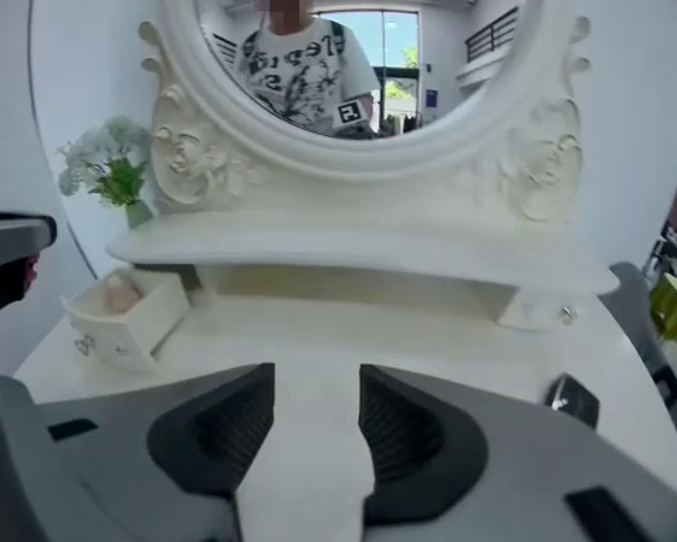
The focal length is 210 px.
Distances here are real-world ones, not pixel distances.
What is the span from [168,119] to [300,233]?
0.272m

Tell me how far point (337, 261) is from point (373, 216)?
11.4 centimetres

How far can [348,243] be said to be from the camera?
0.749ft

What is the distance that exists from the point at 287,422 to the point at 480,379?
0.193 meters

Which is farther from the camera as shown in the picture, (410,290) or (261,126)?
(410,290)

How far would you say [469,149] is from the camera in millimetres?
215

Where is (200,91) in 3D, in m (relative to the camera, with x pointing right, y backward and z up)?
(-0.169, -0.185, 0.228)

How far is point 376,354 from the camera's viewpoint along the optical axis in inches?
8.75

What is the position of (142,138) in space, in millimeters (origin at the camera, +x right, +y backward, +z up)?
(-332, -238, 228)

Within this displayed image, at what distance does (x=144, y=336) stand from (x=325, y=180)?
28.5 centimetres

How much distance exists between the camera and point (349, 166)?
241 millimetres

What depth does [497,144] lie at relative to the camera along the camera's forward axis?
0.207 meters

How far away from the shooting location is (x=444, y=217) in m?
0.278

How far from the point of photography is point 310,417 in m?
0.167

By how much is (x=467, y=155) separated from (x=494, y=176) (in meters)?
0.053

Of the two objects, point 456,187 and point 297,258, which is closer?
point 297,258

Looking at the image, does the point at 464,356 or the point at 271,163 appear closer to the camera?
the point at 464,356

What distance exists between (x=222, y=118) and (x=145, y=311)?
0.252 meters

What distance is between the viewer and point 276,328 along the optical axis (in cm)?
24.3

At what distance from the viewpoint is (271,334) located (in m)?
0.236

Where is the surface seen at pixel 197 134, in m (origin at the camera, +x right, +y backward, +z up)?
(-0.192, -0.226, 0.191)
